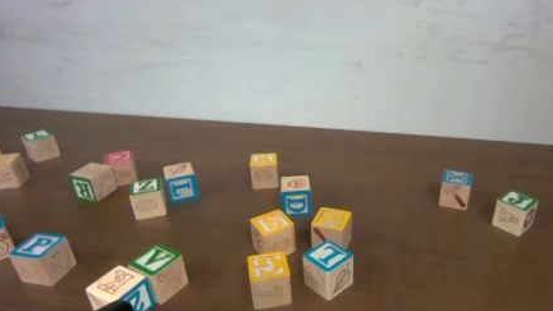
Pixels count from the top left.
If your gaze crosses the photo side to side and lands on the block at (x=269, y=270) later than the pale square-edged wooden cube at (x=160, y=264), which edge is it heading toward, left or right? -> right
Turn this picture upside down. Is the block at (x=269, y=270) then on the right or left of the pale square-edged wooden cube at (x=160, y=264)? -> left
